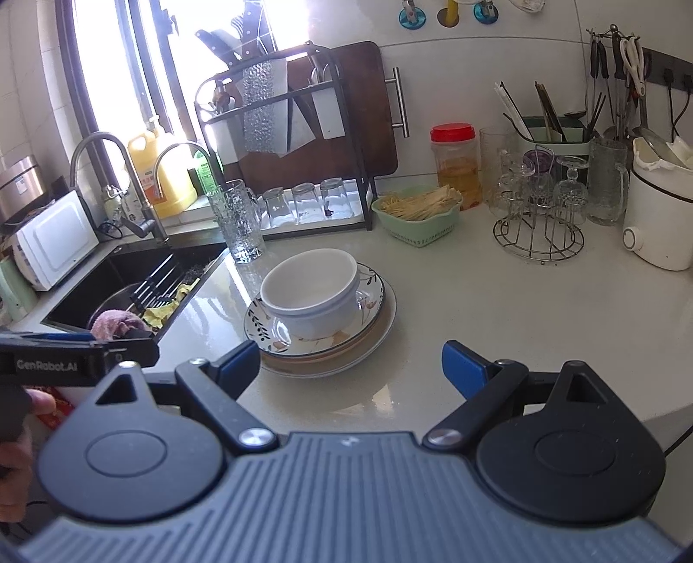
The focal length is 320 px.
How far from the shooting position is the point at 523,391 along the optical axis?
76mm

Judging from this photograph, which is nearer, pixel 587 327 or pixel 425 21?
pixel 587 327

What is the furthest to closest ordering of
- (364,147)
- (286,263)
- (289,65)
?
(364,147), (289,65), (286,263)

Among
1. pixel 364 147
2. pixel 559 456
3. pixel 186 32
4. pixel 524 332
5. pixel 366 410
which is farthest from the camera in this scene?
pixel 186 32

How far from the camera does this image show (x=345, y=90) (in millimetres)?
539

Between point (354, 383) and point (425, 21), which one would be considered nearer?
point (354, 383)

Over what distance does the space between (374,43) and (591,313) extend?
61.5cm

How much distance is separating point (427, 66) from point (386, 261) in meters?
0.418

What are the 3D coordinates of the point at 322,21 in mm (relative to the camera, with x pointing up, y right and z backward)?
(520, -59, -540)

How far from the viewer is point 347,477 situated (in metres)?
0.045

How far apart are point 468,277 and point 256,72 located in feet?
1.638

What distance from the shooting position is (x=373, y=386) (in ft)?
1.078

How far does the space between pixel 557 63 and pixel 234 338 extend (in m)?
0.812

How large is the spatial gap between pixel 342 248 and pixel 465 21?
53.7 centimetres

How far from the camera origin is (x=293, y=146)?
57.8cm

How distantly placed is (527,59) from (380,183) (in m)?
0.455

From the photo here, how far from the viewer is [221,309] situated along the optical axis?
0.505 m

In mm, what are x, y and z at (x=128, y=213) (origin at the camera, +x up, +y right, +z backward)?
(196, -850, -1002)

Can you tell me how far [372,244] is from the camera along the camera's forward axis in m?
0.575

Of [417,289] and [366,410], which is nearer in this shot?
[366,410]

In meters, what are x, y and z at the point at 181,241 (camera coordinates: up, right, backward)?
(0.066, -0.482, -0.821)

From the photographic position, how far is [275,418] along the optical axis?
31.5 centimetres

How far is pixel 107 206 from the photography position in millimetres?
999
